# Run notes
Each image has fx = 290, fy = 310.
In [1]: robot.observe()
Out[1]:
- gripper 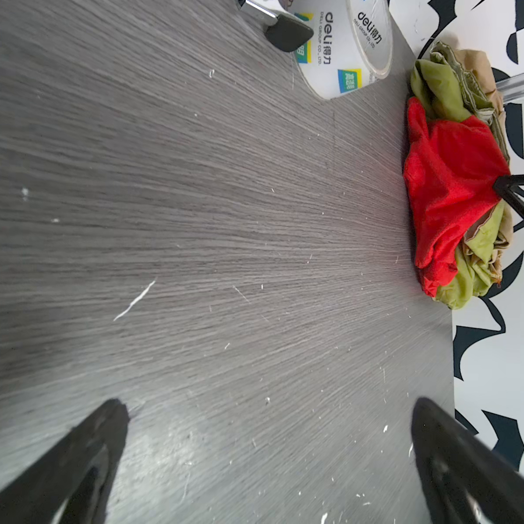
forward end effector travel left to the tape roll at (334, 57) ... 19.6 cm
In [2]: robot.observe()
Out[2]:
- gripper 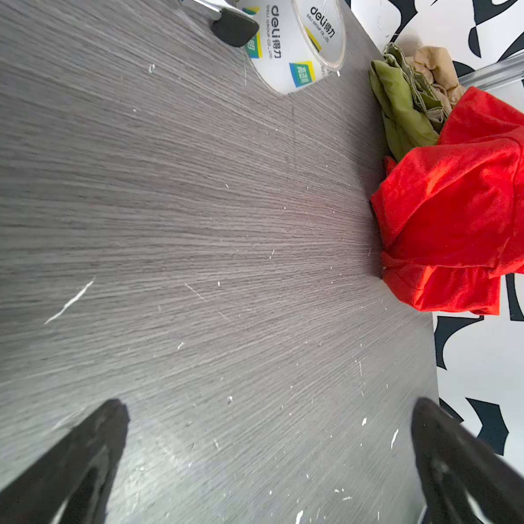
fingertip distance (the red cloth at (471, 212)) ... 34.8 cm
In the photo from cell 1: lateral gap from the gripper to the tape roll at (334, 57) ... 5.8 cm to the right
